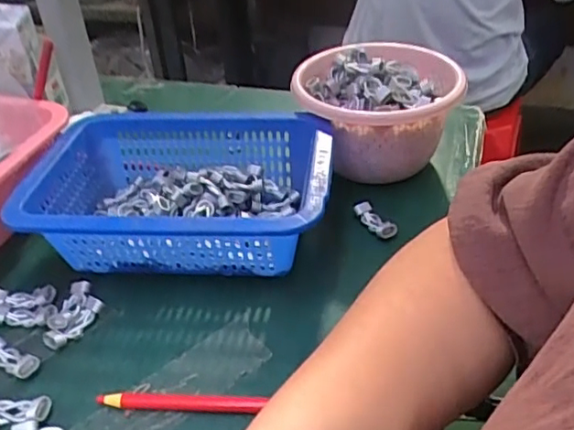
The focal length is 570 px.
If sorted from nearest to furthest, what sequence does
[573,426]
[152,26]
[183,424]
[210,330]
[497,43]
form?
[573,426] → [183,424] → [210,330] → [497,43] → [152,26]

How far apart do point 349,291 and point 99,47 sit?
1.542 meters

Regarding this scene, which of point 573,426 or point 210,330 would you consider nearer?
point 573,426

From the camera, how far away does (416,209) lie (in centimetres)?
48.3

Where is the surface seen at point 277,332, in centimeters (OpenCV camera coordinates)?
(-0.6, 7.9, 38.7)

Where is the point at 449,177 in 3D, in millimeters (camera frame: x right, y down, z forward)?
(150, -35, 525)

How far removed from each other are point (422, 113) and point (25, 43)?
365 millimetres

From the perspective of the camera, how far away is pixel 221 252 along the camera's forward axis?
40.3 cm

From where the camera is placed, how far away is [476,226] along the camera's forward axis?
30.2 centimetres

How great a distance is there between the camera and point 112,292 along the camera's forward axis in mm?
427

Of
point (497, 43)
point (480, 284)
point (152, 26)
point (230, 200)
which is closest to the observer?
point (480, 284)

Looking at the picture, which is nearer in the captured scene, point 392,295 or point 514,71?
point 392,295

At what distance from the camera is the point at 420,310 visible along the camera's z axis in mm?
289

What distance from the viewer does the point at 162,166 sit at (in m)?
0.494

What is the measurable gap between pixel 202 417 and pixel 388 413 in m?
0.128

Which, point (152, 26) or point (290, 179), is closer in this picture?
point (290, 179)

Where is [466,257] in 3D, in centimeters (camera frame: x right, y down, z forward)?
(9.6, 2.3, 30.4)

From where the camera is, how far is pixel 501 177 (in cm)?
32.6

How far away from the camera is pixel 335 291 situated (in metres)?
0.423

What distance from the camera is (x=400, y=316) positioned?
0.945ft

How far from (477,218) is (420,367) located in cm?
8.6

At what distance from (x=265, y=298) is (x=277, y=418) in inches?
7.02
